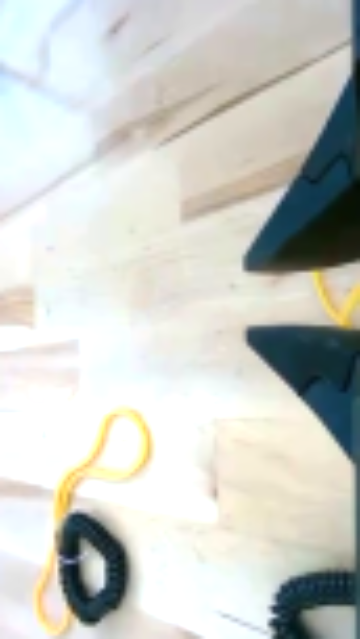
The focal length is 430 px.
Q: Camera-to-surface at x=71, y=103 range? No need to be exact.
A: 271 mm.
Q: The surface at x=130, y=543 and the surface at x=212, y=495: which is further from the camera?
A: The surface at x=130, y=543.
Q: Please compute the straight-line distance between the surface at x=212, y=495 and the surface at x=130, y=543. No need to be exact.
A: 59 mm.
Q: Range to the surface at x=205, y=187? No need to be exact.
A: 192 mm.
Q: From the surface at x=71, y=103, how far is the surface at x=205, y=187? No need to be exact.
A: 134 mm.
